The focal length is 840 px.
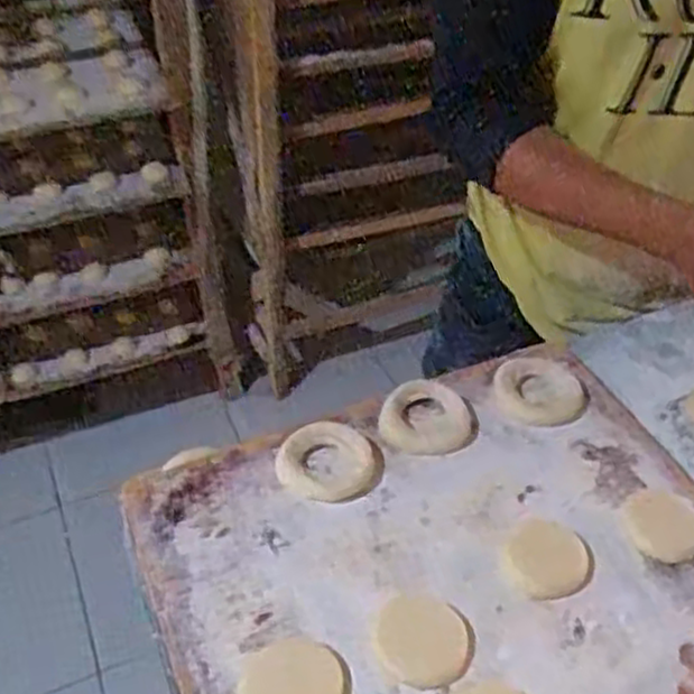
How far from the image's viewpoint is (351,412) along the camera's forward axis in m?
0.75

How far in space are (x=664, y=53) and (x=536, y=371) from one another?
0.34 metres

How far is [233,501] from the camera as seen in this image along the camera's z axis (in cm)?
66.5

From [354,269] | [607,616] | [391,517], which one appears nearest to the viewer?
[607,616]

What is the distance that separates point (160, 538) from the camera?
0.65 m

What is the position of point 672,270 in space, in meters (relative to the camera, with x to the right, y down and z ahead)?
(0.370, -0.087, 0.936)

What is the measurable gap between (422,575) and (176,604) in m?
0.18

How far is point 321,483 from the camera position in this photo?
2.210ft

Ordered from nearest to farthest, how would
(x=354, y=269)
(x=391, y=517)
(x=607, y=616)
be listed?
(x=607, y=616), (x=391, y=517), (x=354, y=269)

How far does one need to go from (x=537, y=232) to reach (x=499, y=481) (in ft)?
1.16

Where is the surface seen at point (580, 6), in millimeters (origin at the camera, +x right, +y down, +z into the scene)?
(224, -328, 791)

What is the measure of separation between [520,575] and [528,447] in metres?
0.12

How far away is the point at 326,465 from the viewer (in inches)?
26.88

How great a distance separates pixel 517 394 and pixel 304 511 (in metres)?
0.22

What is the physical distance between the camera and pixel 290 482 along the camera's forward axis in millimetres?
673

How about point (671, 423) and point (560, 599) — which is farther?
point (671, 423)

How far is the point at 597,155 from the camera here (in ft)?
2.88

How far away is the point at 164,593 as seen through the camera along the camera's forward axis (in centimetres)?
61.7

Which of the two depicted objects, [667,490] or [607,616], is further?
[667,490]

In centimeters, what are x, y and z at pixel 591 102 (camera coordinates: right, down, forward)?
(25.2, -25.2, 84.9)

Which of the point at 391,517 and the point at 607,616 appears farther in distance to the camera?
the point at 391,517

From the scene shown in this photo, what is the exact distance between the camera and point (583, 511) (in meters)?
0.66

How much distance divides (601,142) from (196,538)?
22.34 inches
